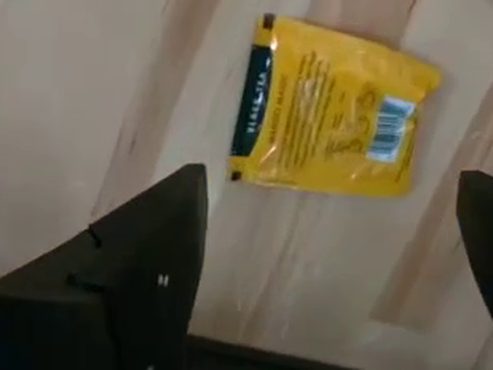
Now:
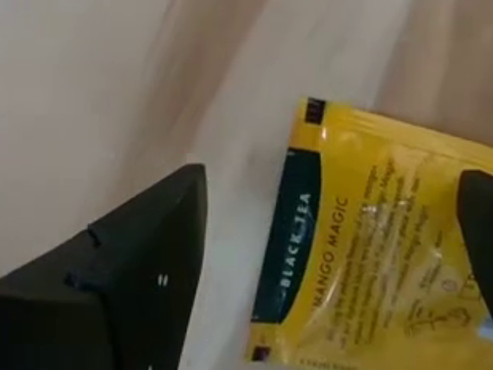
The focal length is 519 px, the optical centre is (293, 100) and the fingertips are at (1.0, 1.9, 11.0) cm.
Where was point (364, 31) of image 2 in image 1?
out of view
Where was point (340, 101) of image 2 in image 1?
[284, 15]
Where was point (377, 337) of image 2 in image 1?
[307, 161]
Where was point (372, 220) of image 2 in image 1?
[303, 88]
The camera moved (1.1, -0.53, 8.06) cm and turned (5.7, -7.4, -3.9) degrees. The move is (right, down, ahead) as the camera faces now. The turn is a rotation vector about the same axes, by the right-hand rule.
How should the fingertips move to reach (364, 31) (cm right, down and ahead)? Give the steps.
Match in image 1: out of view, so can't triangulate
Depth by eye ≈ 11.0 cm
Right of the camera = (x - centre x) * depth / focal length = (364 - 293) * 11.0 / 519 = 1.5 cm
Down from the camera = (y - centre y) * depth / focal length = (31 - 100) * 11.0 / 519 = -1.5 cm
From the fingertips = (right, down, depth) - fingertips = (1.5, -1.5, 11.0) - (1.0, 1.9, 11.0) = (0.5, -3.4, 0.0) cm
Between the fingers? no
